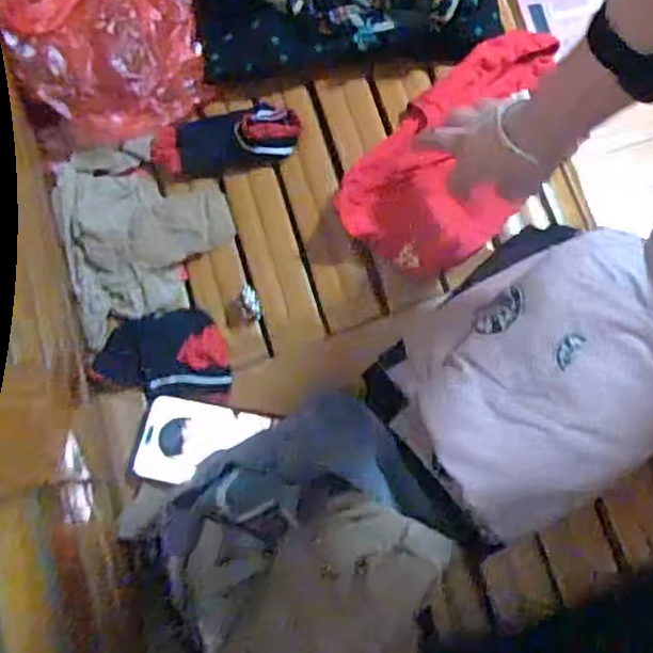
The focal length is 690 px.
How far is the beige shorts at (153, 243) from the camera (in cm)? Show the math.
Edge pixels: (129, 143), (170, 311)
Real span ≈ 17.2 cm
Apparent span = √((170 − 129)² + (311 − 143)²) = 173 px
Distance = focal length × real span ÷ apparent span = 690 × 17.2 ÷ 173 = 68.6 cm
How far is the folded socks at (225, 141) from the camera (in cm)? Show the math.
Edge pixels: (151, 163), (301, 124)
Real span ≈ 16.0 cm
Apparent span = √((301 − 151)² + (163 − 124)²) = 155 px
Distance = focal length × real span ÷ apparent span = 690 × 16.0 ÷ 155 = 71.2 cm
